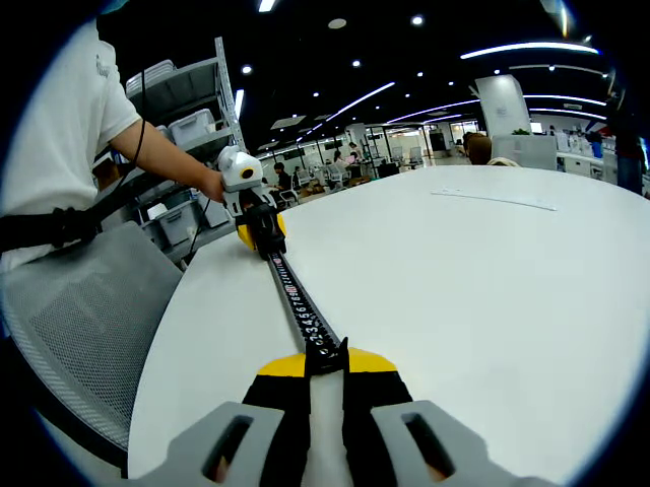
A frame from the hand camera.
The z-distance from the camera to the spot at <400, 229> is 30 centimetres.
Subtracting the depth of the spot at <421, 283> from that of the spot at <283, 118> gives 459 centimetres.
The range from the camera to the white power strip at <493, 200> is 31 centimetres.
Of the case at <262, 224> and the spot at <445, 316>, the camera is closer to the spot at <445, 316>.
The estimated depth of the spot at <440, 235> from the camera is 25 centimetres.
